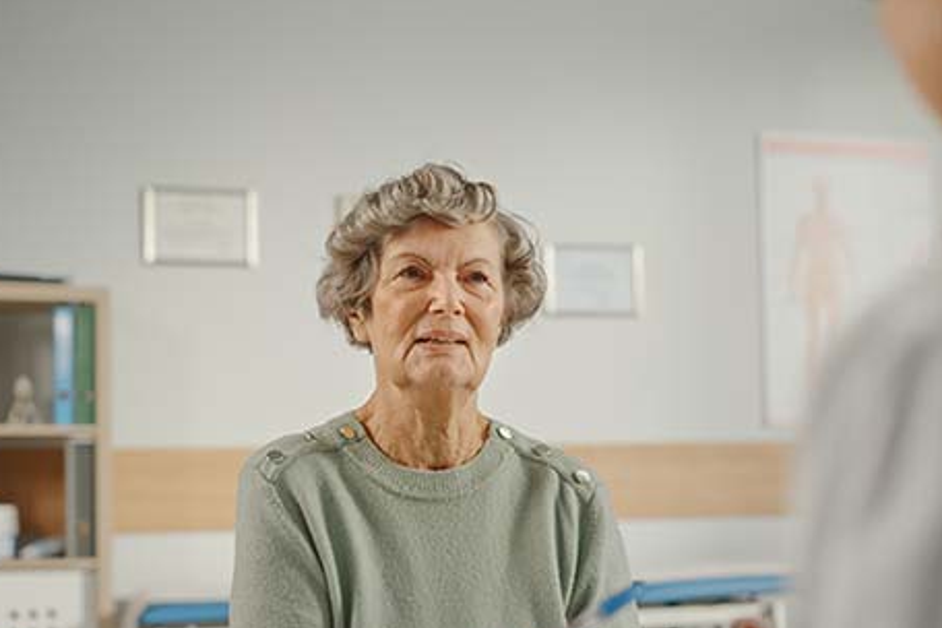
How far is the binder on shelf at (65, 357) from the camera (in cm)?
372.7
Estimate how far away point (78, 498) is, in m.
3.764
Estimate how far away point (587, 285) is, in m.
4.582
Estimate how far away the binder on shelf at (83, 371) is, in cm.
374.6
